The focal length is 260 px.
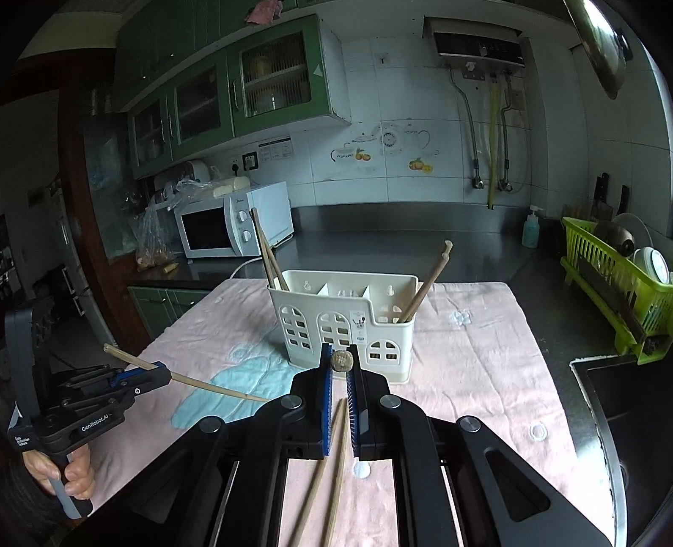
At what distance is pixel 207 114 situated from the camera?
0.806 m

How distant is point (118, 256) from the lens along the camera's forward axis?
106.7 centimetres

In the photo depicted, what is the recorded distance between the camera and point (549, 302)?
1.561 ft

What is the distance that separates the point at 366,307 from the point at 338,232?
880 millimetres

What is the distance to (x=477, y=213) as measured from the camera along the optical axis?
0.978m

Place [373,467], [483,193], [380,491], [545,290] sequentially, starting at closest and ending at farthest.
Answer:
[380,491] < [373,467] < [545,290] < [483,193]

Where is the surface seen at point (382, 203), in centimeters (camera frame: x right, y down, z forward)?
(19.5, -30.1, 108.3)

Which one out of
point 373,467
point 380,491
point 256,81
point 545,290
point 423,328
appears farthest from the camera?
point 256,81

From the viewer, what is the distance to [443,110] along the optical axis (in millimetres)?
852

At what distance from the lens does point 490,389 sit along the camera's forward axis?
0.294m

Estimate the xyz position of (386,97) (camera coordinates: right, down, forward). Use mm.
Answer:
(207, -736, 894)

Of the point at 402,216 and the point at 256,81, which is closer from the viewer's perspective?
the point at 256,81

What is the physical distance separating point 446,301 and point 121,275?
56.59 inches

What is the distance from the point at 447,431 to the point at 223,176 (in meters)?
1.301

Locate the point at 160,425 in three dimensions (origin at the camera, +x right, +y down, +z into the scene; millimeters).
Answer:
(-272, 230, 281)

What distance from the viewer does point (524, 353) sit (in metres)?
0.342

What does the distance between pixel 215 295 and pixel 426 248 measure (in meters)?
0.690

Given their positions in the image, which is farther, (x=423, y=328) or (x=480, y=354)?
(x=423, y=328)

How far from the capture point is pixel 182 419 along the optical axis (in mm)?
299

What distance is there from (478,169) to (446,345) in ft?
2.796

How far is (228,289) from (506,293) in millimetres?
722

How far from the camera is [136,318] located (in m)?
1.094

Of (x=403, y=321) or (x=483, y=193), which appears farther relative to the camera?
(x=483, y=193)
